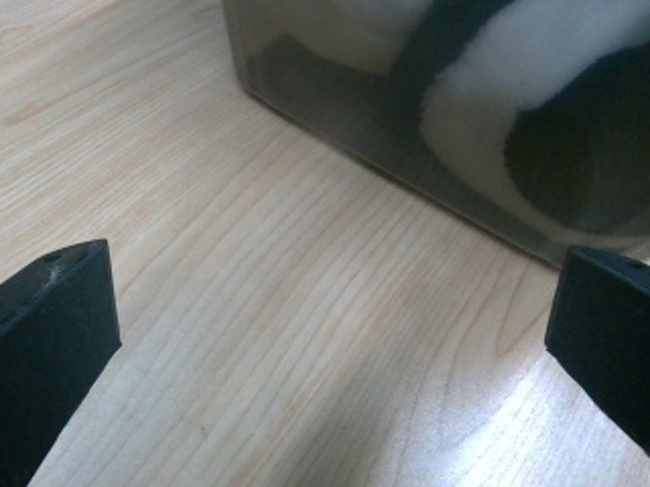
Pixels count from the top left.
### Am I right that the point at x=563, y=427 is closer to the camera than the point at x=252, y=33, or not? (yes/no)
yes

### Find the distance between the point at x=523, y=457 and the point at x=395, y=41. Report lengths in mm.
140 mm

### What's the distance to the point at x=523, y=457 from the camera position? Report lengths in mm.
144 mm

